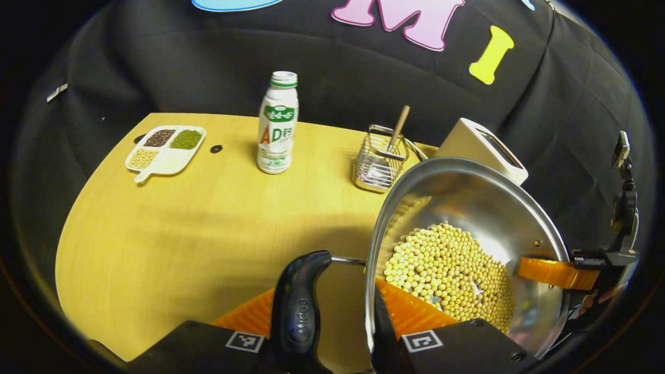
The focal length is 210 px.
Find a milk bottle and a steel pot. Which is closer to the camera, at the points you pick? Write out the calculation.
Milk bottle: pixel (278, 124), depth ≈ 31.7 cm
Steel pot: pixel (472, 202), depth ≈ 21.9 cm
Compare the depths: 21.9 < 31.7
Closer: steel pot
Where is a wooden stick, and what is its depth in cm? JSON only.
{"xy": [400, 124], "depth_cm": 41.1}
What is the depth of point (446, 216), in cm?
22.8
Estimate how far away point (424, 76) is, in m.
0.563
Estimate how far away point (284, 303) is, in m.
0.084
